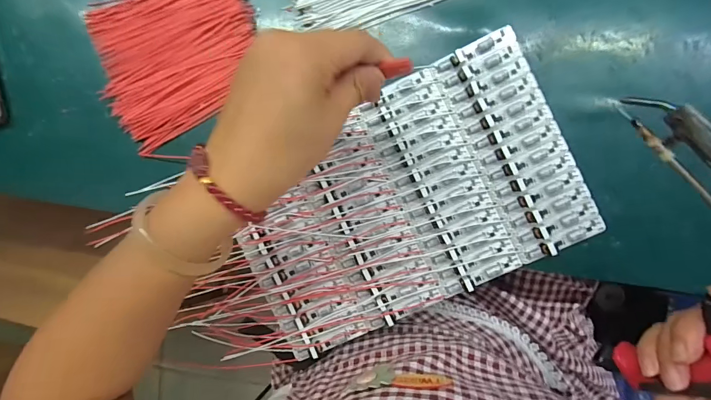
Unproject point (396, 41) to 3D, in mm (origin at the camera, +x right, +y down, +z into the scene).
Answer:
(36, -140, 326)

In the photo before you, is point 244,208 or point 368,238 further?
point 368,238

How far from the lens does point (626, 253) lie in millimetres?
316

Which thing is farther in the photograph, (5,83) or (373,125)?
(5,83)

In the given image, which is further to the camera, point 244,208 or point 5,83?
point 5,83

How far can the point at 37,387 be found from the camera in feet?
0.77

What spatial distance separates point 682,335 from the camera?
9.32 inches

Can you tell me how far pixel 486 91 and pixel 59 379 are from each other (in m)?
0.38

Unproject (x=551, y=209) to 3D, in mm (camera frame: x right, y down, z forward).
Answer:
(170, 9, 320)

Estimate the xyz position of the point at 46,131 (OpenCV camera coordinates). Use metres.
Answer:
(-0.304, -0.067, 0.364)

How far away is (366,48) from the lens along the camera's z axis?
0.21m

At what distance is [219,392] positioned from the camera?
1.21 m

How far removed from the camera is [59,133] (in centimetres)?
36.2

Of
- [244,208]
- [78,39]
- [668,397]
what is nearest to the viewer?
[244,208]

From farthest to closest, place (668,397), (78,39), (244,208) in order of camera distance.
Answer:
(78,39) → (668,397) → (244,208)

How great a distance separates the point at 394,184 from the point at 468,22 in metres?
0.15

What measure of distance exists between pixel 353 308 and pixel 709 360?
250mm

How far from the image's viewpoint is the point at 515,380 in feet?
0.95

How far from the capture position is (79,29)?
358 millimetres

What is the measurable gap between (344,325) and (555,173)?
23.3cm

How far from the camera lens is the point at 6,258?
0.65m

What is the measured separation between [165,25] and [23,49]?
156mm

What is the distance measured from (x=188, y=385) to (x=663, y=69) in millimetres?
1352
